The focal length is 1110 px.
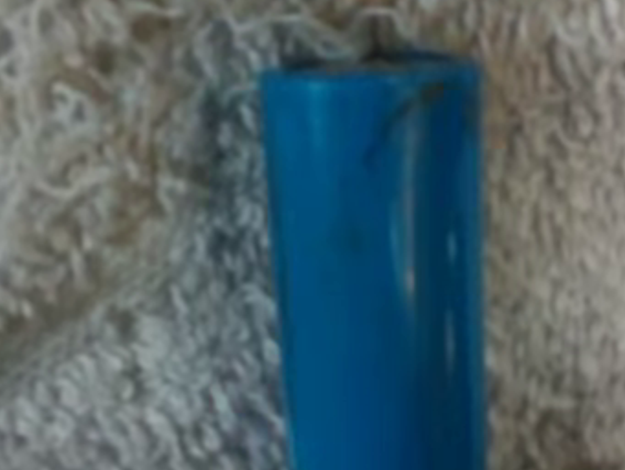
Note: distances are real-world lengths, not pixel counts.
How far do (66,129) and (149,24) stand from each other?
0.01 meters

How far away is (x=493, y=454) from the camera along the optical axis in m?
0.11

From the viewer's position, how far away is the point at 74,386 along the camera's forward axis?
0.356 ft

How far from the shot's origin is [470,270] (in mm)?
80

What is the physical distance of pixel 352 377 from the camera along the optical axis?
79 mm

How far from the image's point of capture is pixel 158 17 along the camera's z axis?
0.326 ft

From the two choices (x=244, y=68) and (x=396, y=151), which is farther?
(x=244, y=68)

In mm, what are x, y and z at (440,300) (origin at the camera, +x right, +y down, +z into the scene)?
(9, 5, 78)

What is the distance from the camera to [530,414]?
0.11 meters

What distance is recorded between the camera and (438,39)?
9.9cm

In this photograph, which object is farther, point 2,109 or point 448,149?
point 2,109

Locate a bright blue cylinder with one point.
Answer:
[382,371]

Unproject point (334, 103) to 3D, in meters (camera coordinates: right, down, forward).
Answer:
(0.001, -0.009, 0.075)

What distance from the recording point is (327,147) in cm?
7.6

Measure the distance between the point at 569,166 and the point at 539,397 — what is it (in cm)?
2.3

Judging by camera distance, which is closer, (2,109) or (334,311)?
(334,311)

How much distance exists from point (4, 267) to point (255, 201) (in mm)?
24

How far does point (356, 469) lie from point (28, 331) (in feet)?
0.14
